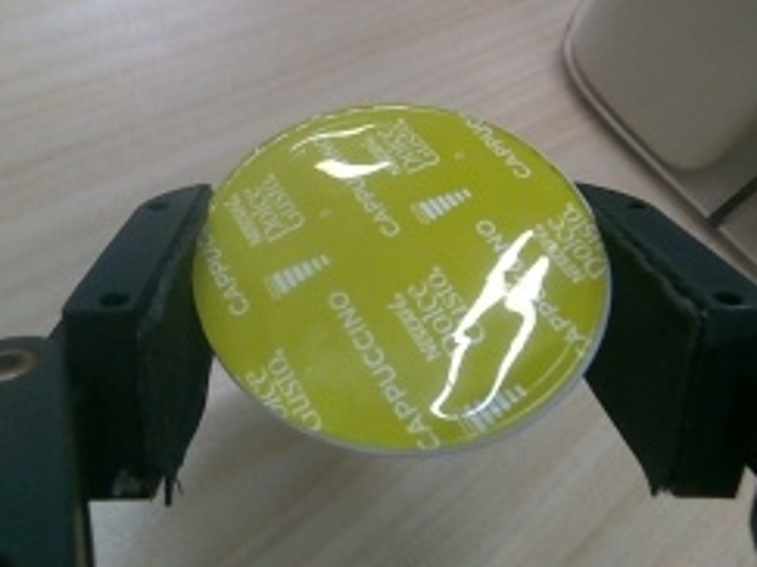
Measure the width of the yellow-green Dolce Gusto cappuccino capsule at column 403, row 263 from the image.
Somewhere near 4.9 cm.
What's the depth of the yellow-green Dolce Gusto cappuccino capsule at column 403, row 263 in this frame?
It's about 7.9 cm away.
